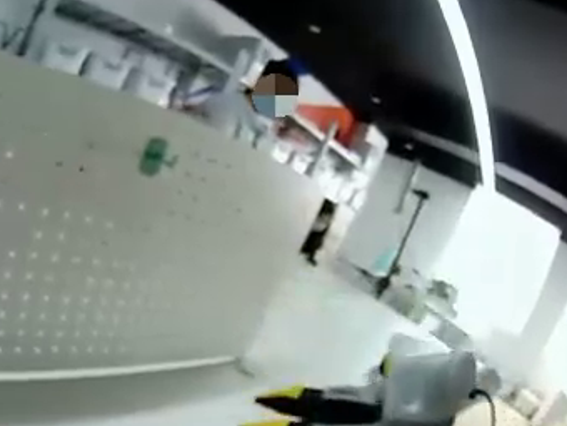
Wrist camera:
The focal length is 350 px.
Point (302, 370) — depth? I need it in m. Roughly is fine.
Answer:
0.7
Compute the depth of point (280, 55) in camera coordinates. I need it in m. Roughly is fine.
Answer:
3.8
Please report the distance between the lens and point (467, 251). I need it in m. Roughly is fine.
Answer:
4.7
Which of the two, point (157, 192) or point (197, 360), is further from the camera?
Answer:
point (197, 360)
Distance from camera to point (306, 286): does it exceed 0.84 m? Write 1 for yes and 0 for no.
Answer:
1
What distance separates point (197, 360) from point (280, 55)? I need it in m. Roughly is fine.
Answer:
3.8
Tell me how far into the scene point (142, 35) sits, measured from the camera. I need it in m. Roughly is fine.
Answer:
2.3
